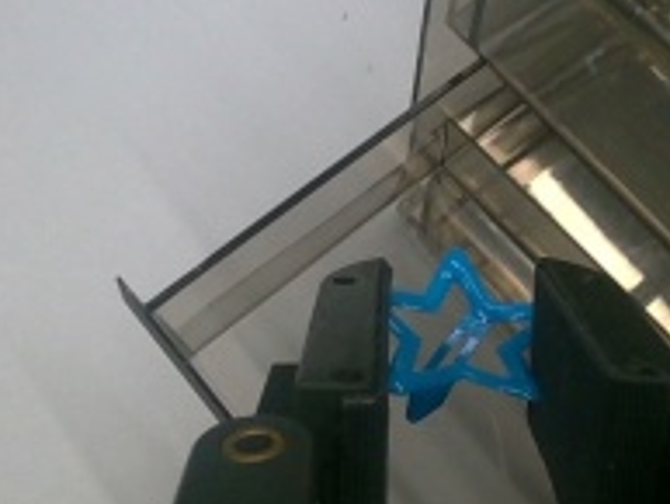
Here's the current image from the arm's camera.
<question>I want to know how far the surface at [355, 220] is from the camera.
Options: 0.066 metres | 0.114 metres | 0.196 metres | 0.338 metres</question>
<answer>0.196 metres</answer>
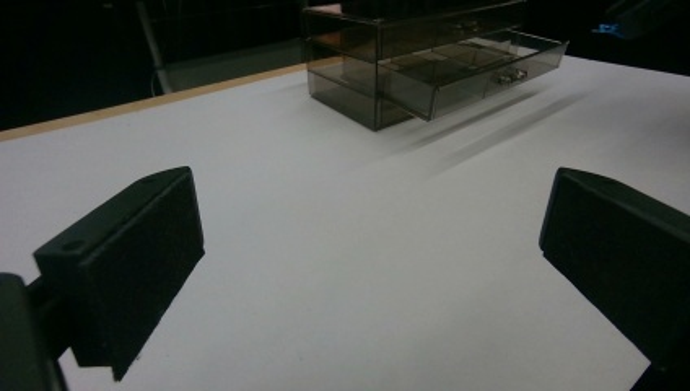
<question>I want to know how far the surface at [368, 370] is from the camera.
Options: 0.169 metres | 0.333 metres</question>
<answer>0.169 metres</answer>
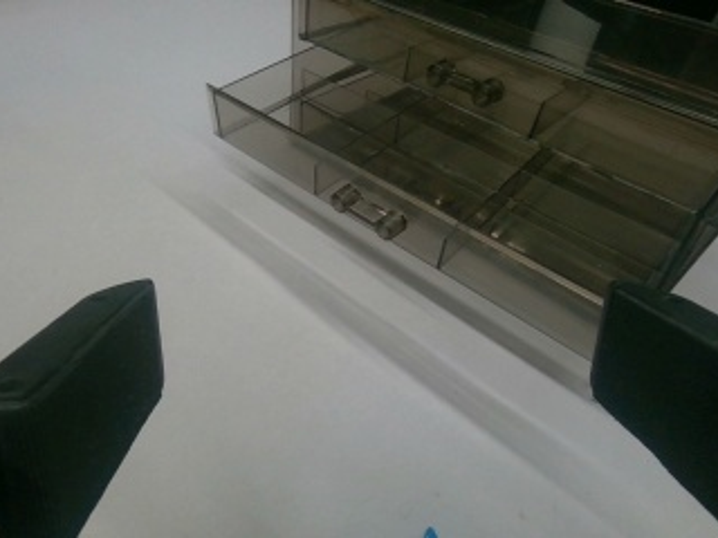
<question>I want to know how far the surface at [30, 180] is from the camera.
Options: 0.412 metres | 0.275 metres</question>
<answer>0.275 metres</answer>
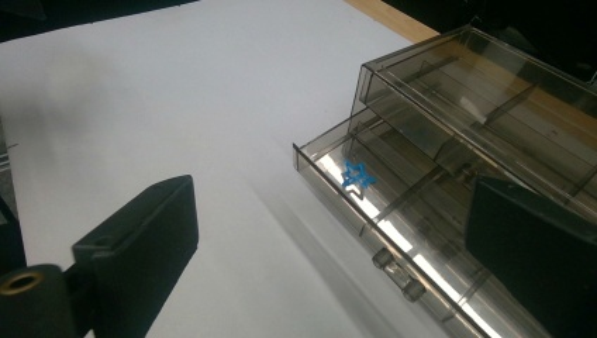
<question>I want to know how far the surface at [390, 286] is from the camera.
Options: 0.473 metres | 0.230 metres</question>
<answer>0.230 metres</answer>
